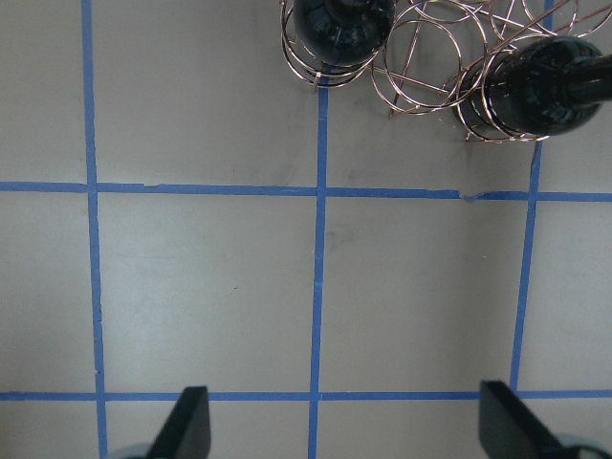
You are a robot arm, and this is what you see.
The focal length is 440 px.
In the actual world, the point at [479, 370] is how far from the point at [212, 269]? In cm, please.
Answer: approximately 33.3 centimeters
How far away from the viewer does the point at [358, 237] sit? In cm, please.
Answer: approximately 48.9 centimeters
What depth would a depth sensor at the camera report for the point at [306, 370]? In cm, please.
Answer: approximately 51.0 centimeters
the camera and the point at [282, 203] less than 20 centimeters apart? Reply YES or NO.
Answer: NO
